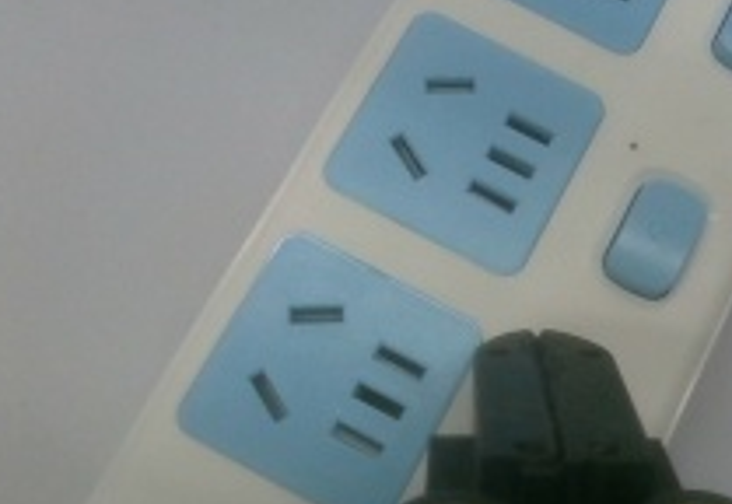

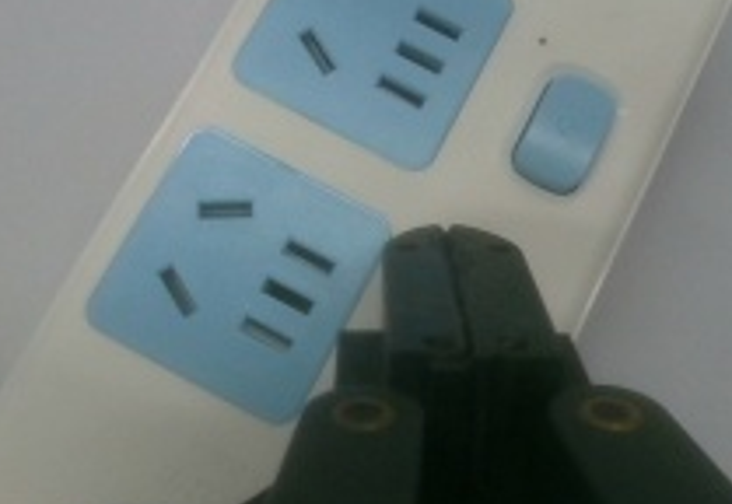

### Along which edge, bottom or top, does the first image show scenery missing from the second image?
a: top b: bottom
a

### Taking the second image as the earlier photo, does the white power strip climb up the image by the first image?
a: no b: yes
a

